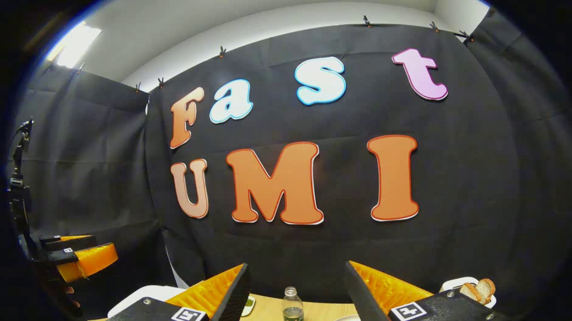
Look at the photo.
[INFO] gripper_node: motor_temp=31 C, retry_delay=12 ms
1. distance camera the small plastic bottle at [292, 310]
13.4 inches.
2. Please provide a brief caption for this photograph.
Robot gripper facing decorated black curtain
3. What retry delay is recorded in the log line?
The recorded retry delay is 12 ms.
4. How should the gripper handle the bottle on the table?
It should grasp the bottle gently around its body and keep it upright.
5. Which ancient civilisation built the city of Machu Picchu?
Machu Picchu was built by the Inca civilisation.
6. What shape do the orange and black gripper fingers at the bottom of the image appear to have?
The fingers appear roughly triangular, each narrowing to a tip.
